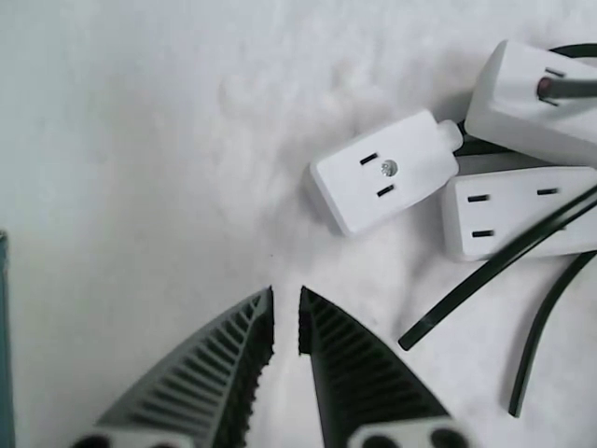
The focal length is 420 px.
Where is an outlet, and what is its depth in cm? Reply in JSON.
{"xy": [386, 183], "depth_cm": 12.4}
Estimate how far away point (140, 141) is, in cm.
16.3
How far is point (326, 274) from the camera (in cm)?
15.1
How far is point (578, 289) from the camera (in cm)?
13.9
